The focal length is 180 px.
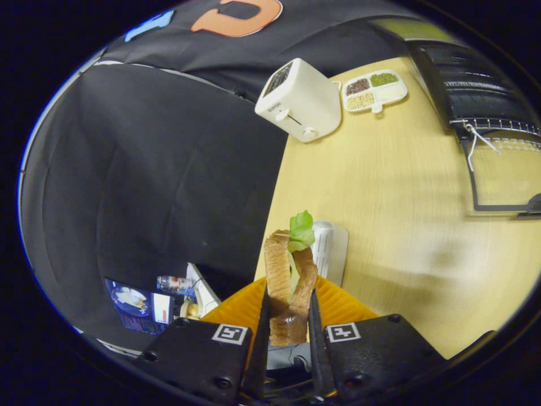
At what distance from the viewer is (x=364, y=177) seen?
319 millimetres

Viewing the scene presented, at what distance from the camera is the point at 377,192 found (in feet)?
0.942

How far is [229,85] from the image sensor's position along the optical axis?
0.607m

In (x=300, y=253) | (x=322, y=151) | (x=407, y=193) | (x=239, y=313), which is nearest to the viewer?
(x=239, y=313)

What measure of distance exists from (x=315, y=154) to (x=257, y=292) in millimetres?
426

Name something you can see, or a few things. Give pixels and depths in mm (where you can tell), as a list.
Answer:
- sandwich [289, 282]: 108 mm
- green lettuce leaf [300, 230]
- orange plate [344, 307]: 84 mm
- white pop-up toaster [299, 101]: 334 mm
- toaster oven [482, 95]

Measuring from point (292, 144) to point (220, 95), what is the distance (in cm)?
44.8

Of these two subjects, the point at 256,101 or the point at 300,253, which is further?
the point at 256,101

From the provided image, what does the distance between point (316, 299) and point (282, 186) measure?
1.491 ft

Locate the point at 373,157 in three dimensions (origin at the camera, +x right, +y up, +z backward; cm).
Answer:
(20.4, 10.6, -31.0)

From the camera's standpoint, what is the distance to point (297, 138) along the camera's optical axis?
0.467 m

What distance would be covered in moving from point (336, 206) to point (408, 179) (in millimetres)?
161

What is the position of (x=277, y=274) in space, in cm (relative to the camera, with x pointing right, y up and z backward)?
(0.4, -5.4, -11.1)

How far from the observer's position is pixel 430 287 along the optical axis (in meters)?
0.154

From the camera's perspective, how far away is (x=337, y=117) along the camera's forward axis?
0.388 meters

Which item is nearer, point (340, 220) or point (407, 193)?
point (407, 193)

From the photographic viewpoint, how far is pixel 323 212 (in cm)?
37.9

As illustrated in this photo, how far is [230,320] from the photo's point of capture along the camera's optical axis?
0.077 meters
